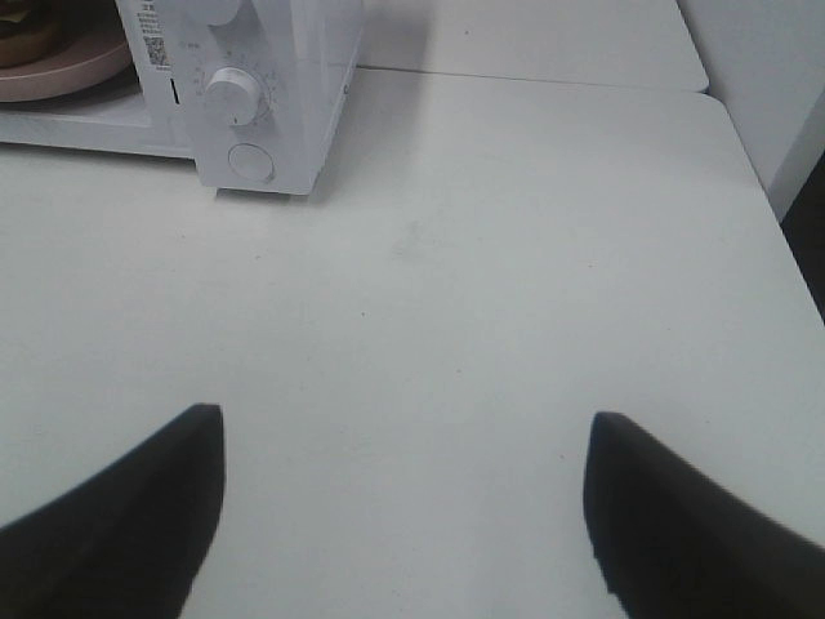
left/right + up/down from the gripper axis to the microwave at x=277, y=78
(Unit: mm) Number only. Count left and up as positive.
[87, 46]
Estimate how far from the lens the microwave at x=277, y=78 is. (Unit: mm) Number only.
454
